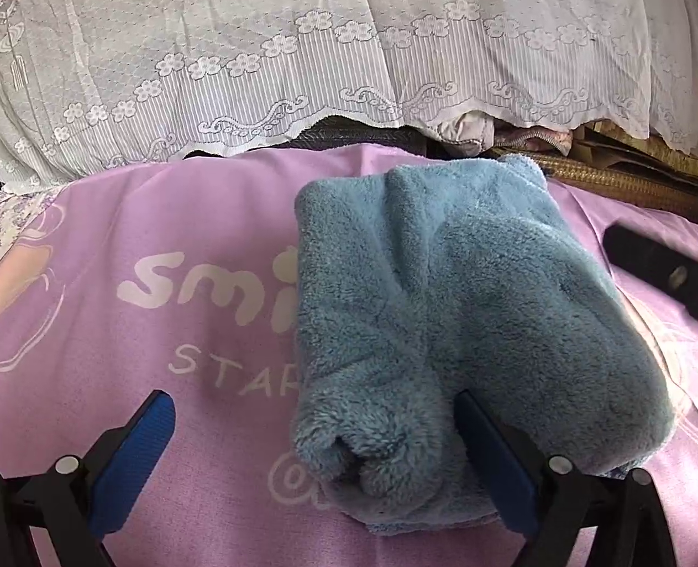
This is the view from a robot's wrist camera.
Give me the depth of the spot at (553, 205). Around 0.211 m.
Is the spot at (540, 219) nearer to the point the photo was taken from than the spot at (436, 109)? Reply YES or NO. YES.
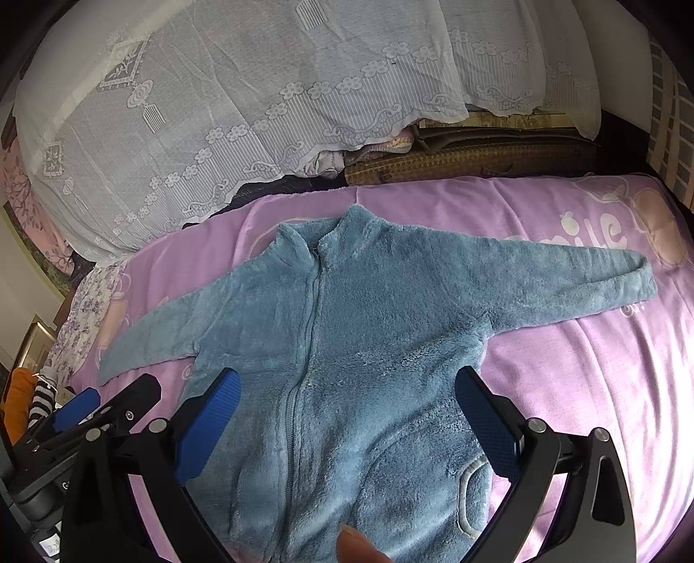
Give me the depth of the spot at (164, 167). Around 0.528 m.
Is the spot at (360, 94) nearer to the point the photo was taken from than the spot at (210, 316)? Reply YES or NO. NO.
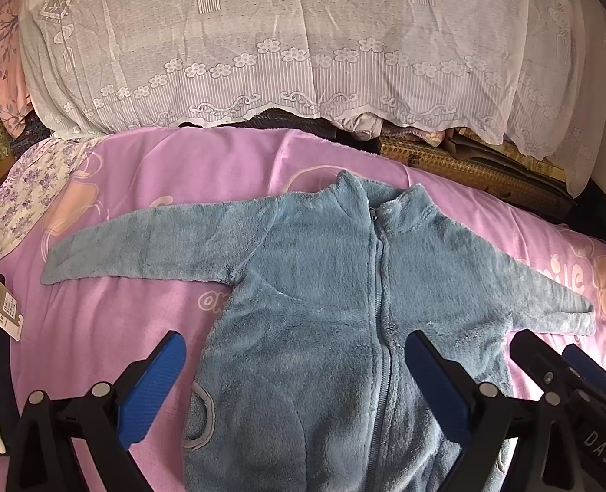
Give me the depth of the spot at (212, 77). Around 0.512 m.
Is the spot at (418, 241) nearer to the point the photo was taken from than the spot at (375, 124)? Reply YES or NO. YES.
